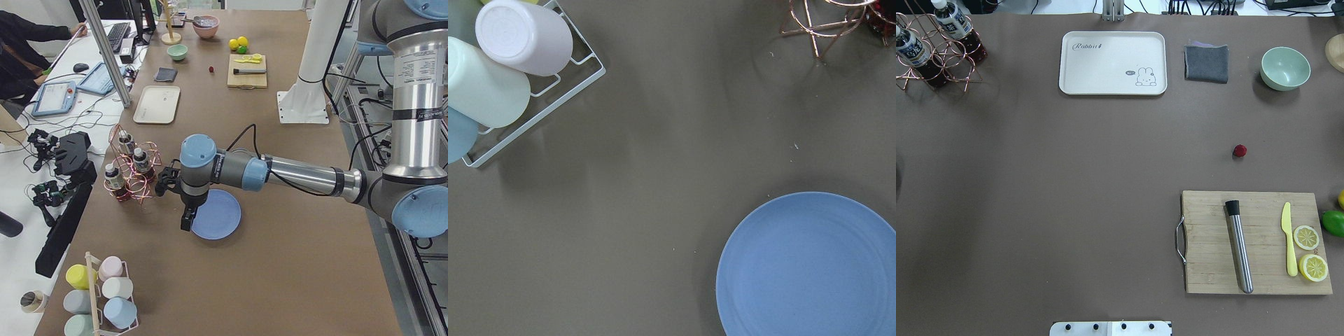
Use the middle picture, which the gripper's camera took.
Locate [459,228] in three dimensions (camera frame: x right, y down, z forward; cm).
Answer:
(-29.0, 8.0, 44.0)

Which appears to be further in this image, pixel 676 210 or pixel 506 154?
pixel 506 154

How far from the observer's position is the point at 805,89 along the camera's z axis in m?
0.423

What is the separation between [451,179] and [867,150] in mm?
553

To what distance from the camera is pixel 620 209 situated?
0.424 metres

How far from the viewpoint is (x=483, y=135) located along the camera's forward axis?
45.1 centimetres

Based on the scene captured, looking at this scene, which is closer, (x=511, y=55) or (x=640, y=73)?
(x=511, y=55)

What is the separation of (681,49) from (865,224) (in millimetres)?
319

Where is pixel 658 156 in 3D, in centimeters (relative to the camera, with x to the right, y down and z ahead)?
(-1.7, -1.8, 42.9)

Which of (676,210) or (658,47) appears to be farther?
(658,47)

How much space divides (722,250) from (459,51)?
0.348 metres

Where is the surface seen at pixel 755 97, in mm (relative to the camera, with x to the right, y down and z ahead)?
(109, -96, 428)

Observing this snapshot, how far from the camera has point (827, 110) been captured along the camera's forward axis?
0.417 metres

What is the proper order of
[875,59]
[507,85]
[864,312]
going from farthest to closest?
[875,59] > [864,312] > [507,85]

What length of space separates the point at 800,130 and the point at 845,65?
0.345ft

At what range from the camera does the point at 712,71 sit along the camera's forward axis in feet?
1.434

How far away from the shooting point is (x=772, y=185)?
1.352ft

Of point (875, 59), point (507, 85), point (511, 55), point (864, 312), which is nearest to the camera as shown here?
point (511, 55)

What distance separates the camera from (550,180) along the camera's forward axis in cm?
43.7

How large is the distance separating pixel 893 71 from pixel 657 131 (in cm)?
31.5

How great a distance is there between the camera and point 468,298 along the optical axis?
0.427 meters

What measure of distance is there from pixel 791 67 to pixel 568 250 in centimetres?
37.8

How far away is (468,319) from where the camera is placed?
16.66 inches
